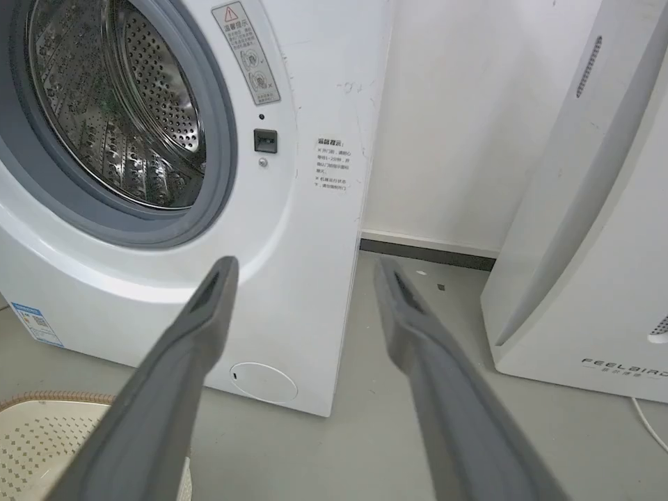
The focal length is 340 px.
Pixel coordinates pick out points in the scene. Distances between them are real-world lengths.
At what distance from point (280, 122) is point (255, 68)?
5.0 cm

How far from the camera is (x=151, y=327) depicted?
0.514 metres

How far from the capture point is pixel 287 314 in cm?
43.8

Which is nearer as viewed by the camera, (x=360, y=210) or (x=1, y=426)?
(x=360, y=210)

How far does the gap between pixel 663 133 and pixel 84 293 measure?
78.5 cm

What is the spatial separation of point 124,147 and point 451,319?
2.666 ft

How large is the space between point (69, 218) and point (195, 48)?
0.317 m

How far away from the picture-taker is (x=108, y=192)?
499 mm

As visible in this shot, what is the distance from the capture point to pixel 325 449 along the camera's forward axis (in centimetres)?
56.9

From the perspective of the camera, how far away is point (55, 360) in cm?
63.2

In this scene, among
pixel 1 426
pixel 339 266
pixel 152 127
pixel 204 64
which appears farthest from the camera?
pixel 152 127

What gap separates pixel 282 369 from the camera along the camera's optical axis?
20.43 inches

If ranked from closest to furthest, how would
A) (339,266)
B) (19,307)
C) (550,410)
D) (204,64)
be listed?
(204,64)
(339,266)
(19,307)
(550,410)

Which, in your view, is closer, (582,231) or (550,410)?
(582,231)

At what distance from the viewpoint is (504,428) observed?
6.4 cm

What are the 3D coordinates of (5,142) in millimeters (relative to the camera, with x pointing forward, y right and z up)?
(378, -411, 135)

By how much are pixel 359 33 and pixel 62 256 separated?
0.514 meters

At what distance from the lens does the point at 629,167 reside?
43.6 cm

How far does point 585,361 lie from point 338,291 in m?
0.515

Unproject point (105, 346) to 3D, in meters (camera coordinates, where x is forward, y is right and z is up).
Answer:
(0.585, -0.419, -0.178)

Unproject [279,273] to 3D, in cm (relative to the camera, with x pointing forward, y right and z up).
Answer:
(39.6, -6.5, -2.7)

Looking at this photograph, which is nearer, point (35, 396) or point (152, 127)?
point (35, 396)

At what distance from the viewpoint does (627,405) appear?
681 millimetres
